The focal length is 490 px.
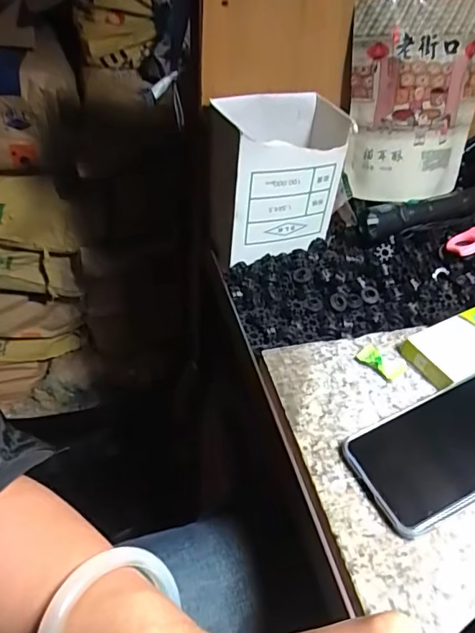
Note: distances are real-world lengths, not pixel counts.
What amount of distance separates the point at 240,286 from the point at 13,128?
612 mm

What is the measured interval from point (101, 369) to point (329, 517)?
3.462 ft

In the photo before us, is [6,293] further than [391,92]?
Yes

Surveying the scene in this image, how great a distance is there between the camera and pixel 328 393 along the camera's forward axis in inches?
15.44

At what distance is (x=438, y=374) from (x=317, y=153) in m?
0.235

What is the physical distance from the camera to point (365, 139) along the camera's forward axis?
20.54 inches

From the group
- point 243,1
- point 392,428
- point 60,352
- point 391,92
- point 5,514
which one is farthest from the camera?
point 60,352

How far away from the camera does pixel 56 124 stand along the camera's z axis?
864 mm

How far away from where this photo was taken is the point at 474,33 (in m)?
0.481

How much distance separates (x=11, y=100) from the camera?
0.810 metres

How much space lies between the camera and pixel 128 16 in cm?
86.3

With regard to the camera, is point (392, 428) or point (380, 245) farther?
point (380, 245)

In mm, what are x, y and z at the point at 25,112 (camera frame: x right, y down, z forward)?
(-359, -345, 825)

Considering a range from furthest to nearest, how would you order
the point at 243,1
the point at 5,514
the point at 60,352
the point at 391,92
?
the point at 60,352
the point at 391,92
the point at 243,1
the point at 5,514

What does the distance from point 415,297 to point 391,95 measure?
206 millimetres

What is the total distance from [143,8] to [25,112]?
0.899 ft

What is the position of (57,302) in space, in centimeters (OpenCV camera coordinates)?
(-43.7, -3.4, 118.6)

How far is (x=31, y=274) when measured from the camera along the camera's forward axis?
1073 mm

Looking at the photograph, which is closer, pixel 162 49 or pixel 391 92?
pixel 391 92

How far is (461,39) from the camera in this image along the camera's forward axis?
0.480 m

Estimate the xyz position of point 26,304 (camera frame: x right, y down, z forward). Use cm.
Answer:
(-50.6, -2.8, 117.2)

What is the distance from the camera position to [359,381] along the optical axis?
40.4 cm

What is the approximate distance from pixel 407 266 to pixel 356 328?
3.84 inches
